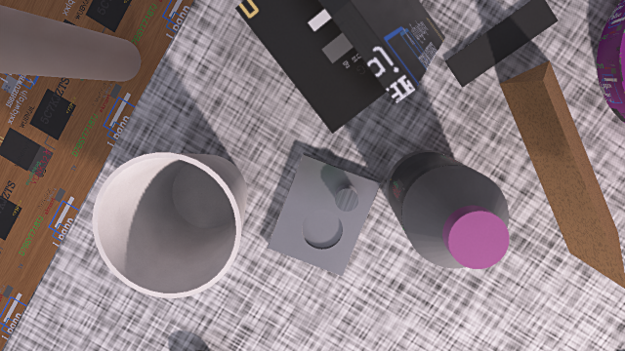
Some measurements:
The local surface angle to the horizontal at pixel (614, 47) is 88°.
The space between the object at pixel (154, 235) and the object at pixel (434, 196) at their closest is 9.6cm.
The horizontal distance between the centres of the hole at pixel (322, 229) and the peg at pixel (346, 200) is 3.3cm.
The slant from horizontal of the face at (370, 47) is 20°.
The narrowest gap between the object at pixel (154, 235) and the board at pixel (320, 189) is 2.6cm.
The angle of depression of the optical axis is 81°.
